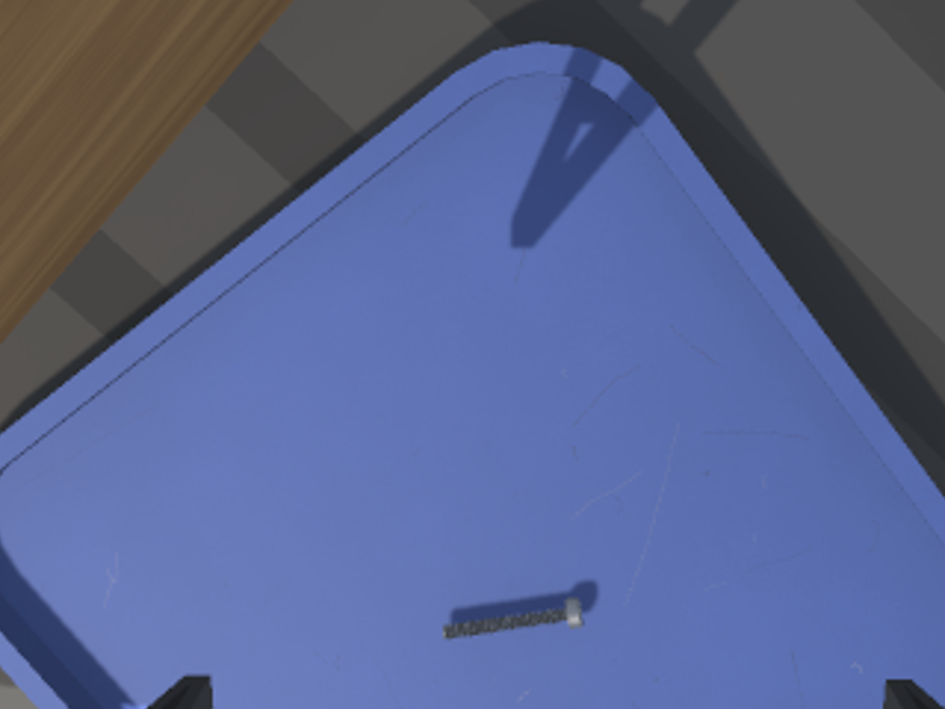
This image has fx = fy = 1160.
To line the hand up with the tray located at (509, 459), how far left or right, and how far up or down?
0.3 inches to the left, then 0.4 inches up

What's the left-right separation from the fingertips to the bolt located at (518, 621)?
0.2 inches to the left

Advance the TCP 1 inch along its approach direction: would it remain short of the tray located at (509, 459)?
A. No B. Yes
B

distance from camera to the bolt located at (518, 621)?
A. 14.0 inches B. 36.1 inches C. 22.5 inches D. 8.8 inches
D

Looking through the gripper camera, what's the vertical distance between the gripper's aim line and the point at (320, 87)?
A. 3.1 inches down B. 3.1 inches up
B

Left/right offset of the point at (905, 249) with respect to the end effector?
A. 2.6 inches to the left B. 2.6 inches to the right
B

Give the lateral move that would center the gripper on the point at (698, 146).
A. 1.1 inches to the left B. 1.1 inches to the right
B

